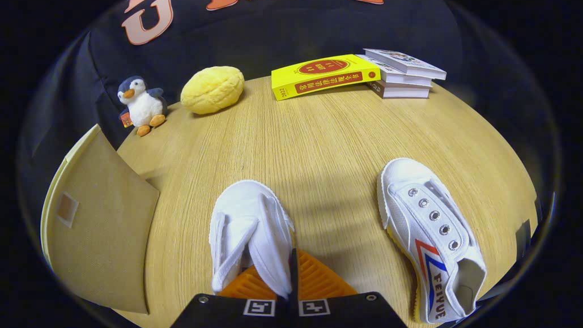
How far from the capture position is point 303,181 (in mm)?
242

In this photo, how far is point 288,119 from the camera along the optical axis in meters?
0.347

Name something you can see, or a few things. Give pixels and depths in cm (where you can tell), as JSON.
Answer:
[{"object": "wooden table", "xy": [315, 140], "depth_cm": 29.7}, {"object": "yellow book", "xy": [323, 75], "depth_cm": 36.2}, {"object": "yellow bun-shaped toy", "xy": [212, 89], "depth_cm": 35.6}, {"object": "plush penguin", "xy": [141, 103], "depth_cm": 38.5}, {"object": "white canvas shoe", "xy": [249, 228]}]

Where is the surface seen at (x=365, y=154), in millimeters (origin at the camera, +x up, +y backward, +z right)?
(17, -261, 109)

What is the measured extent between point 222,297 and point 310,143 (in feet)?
0.866

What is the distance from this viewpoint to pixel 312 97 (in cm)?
39.7

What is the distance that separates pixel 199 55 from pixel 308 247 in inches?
29.90

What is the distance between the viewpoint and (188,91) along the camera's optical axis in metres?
0.350

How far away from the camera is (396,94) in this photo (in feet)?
1.184

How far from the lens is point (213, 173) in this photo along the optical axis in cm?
27.4

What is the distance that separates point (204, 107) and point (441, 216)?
1.536ft

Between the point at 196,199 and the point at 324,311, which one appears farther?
the point at 196,199

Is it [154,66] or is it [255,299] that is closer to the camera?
[255,299]

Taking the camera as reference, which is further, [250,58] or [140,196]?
[250,58]

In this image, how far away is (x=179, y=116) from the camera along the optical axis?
1.494ft

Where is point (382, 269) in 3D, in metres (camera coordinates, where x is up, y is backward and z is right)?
(-0.123, -0.145, 0.095)

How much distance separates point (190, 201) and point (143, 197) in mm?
77

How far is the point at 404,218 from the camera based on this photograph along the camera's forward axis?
0.145 metres
